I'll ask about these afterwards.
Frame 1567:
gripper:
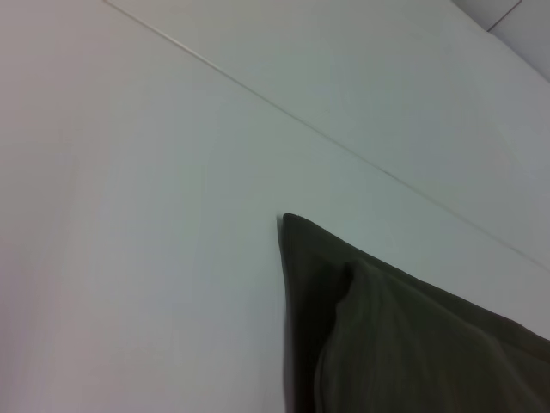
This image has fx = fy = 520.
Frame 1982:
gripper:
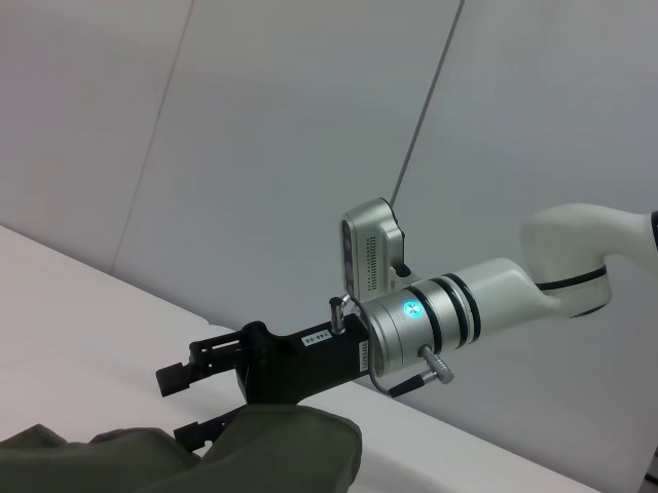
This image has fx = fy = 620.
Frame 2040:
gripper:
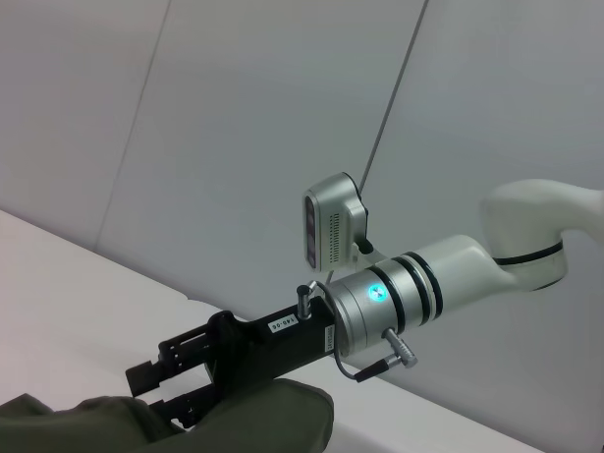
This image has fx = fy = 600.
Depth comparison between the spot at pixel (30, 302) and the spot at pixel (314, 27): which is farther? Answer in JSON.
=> {"result": "spot at pixel (314, 27)"}
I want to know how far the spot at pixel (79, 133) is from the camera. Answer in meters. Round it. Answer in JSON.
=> {"result_m": 0.98}
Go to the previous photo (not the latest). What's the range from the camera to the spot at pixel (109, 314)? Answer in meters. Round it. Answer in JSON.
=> {"result_m": 0.78}
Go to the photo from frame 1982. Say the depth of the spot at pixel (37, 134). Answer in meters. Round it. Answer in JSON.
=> {"result_m": 1.01}
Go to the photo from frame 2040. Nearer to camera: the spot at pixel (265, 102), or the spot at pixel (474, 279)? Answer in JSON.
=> {"result": "spot at pixel (474, 279)"}
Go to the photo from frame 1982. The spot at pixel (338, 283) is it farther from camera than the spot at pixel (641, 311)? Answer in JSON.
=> {"result": true}
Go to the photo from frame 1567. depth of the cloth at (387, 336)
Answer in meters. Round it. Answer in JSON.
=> {"result_m": 0.27}
